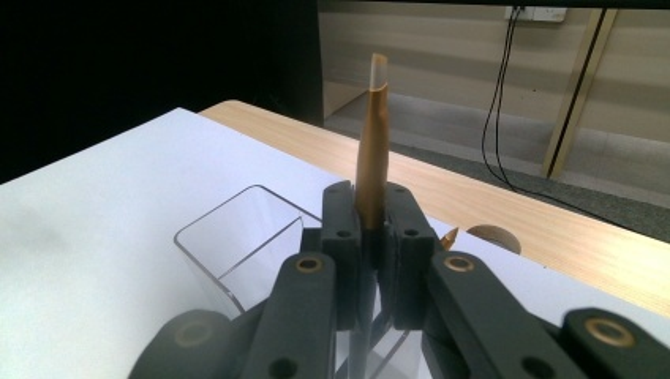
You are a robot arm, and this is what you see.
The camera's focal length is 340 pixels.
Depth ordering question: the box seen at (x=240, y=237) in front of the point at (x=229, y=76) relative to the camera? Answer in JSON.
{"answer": true}
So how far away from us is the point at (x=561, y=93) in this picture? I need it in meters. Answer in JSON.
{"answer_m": 1.156}
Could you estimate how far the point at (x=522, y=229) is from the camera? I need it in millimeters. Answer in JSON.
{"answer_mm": 322}
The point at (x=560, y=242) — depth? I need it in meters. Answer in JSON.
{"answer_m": 0.304}
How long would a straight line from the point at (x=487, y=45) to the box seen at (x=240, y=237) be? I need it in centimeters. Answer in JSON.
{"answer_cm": 127.6}
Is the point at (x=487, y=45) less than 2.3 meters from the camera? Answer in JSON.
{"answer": true}
